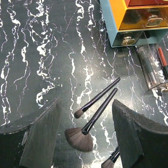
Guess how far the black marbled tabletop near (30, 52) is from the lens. 41.4 centimeters
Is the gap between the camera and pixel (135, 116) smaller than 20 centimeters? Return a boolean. true
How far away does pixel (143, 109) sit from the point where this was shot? 36.9 centimeters
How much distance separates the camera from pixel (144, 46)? 40.4 centimeters
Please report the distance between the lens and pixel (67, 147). 33.0 centimeters
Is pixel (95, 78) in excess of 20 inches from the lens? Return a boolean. false
